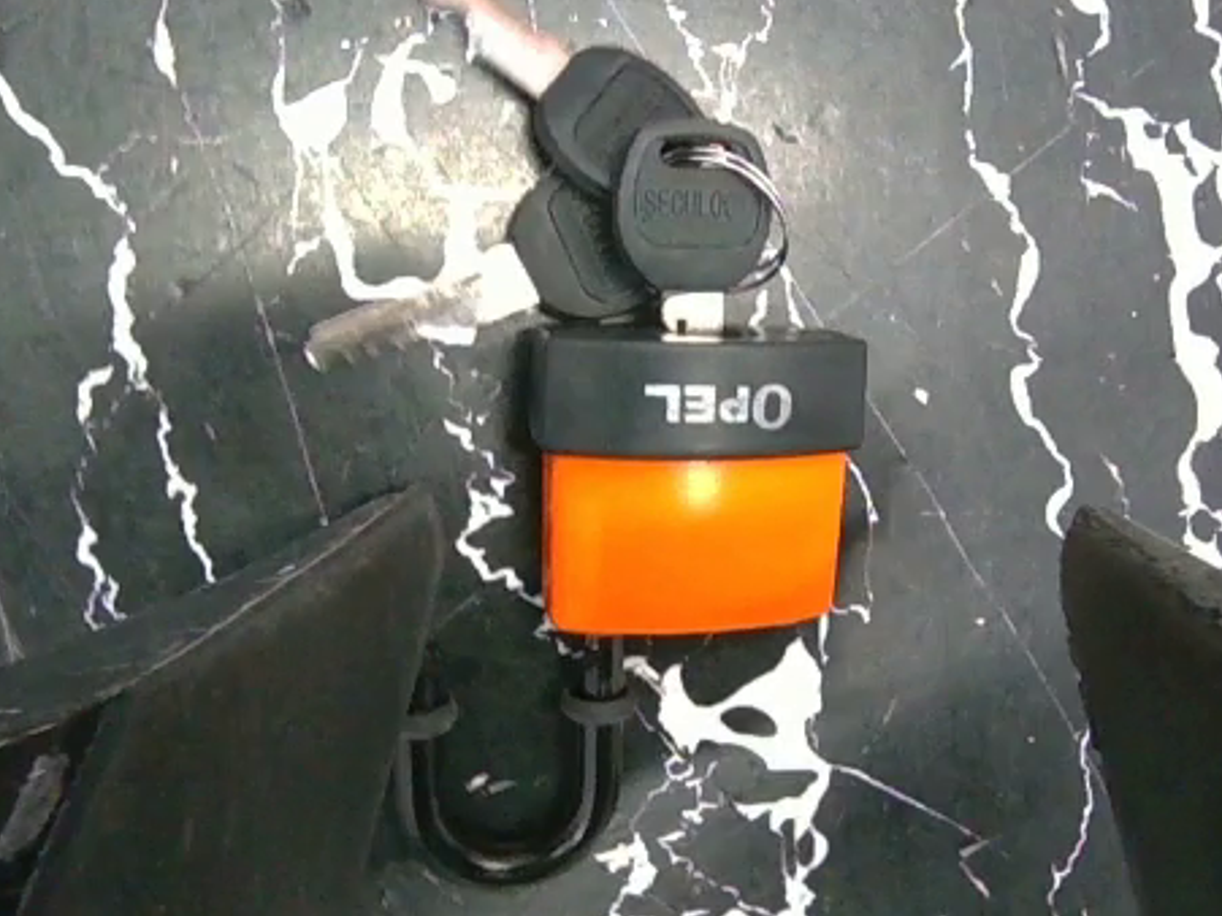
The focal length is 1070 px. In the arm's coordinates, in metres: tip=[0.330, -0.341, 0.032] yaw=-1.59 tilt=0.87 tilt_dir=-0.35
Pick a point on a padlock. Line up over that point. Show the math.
Padlock: at (694, 451)
Going straight down, the gripper lands at: (742, 527)
Offset right in the image: about -0.008 m
Offset up in the image: about 0.012 m
Image right, in the arm's axes = (cos(yaw), sin(yaw)) = (cos(-1.59), sin(-1.59)) = (-0.019, -1.000)
Image up, in the arm's axes = (-sin(yaw), cos(yaw)) = (1.000, -0.019)
Move = offset right * image right + offset up * image up = -0.008 * (-0.019, -1.000) + 0.012 * (1.000, -0.019) = (0.012, 0.008) m
New position = tip + move = (0.330, -0.341) + (0.012, 0.008) = (0.342, -0.333) m
Distance to move = sqrt(0.012^2 + 0.008^2) = 0.014 m
Lined up to begin with (within 0.02 m)? 0.014 < 0.02, so yes
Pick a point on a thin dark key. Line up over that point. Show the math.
Thin dark key: at (562, 264)
Going straight down, the gripper lands at: (742, 527)
Offset right in the image: about -0.022 m
Offset up in the image: about 0.038 m
Image right, in the arm's axes = (cos(yaw), sin(yaw)) = (cos(-1.59), sin(-1.59)) = (-0.019, -1.000)
Image up, in the arm's axes = (-sin(yaw), cos(yaw)) = (1.000, -0.019)
Move = offset right * image right + offset up * image up = -0.022 * (-0.019, -1.000) + 0.038 * (1.000, -0.019) = (0.038, 0.021) m
New position = tip + move = (0.330, -0.341) + (0.038, 0.021) = (0.368, -0.320) m
Distance to move = sqrt(0.038^2 + 0.021^2) = 0.043 m
Lined up to begin with (within 0.02 m)? 0.043 >= 0.02, so no
